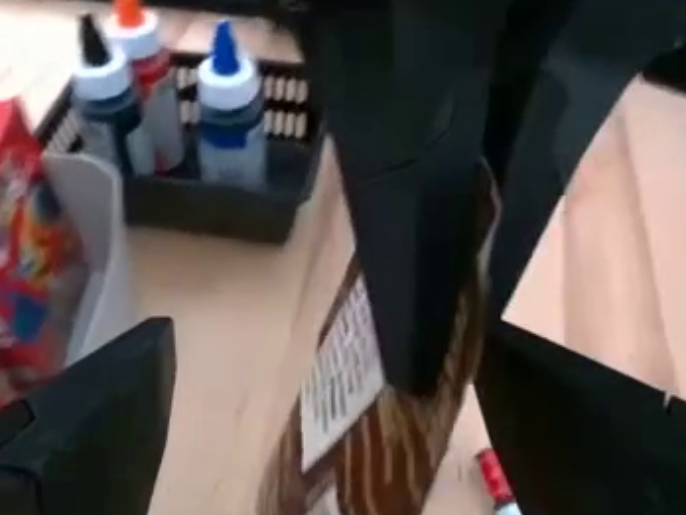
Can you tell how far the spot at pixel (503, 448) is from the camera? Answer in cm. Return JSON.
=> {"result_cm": 10}
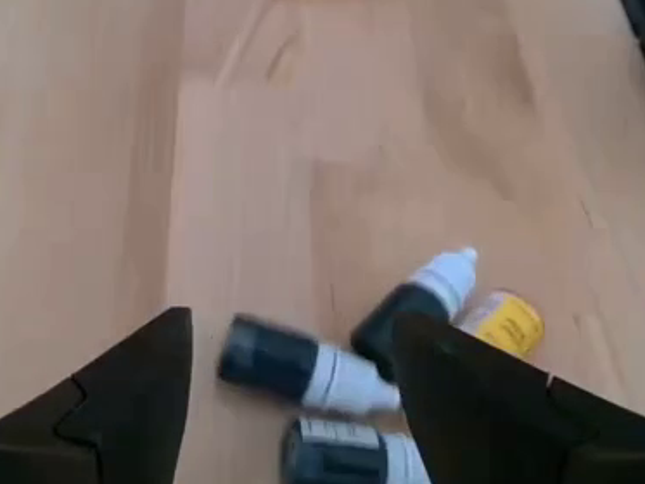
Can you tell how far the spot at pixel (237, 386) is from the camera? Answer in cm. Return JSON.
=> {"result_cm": 16}
